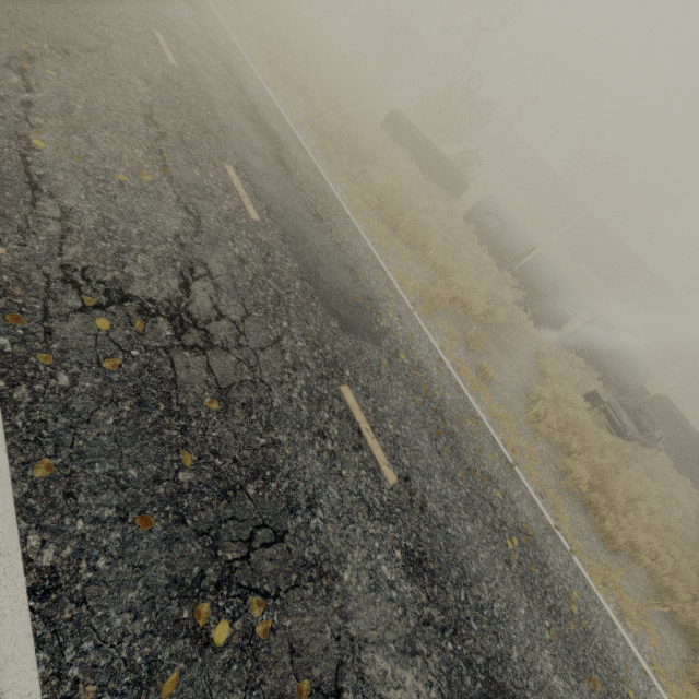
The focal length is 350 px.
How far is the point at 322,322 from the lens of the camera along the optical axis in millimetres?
5750

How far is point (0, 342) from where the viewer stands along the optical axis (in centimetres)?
301

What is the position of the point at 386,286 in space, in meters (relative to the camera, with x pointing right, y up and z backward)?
(0.86, 1.47, -8.20)

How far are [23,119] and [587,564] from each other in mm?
11539

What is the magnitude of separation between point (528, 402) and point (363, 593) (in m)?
8.25

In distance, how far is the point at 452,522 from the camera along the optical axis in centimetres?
491

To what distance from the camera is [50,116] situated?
4.82 m

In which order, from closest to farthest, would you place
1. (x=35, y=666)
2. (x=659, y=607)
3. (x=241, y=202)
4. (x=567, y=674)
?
1. (x=35, y=666)
2. (x=567, y=674)
3. (x=241, y=202)
4. (x=659, y=607)

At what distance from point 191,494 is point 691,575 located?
40.5 feet

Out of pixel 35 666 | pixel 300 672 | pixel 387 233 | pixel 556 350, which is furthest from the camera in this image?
pixel 556 350

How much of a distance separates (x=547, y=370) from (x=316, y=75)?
54.1 feet

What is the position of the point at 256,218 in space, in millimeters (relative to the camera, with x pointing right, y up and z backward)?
(-1689, 2360, -6320)

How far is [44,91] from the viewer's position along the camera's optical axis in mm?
5023

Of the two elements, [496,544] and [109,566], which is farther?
[496,544]

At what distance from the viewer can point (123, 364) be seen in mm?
3486

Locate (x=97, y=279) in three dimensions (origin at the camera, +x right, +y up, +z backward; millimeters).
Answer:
(-2770, 775, -3846)

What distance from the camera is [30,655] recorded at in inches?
85.5

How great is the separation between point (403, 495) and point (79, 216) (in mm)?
5300

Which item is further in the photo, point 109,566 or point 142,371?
point 142,371

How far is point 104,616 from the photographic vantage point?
244cm

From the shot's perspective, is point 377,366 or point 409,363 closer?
point 377,366

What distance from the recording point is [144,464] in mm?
3096
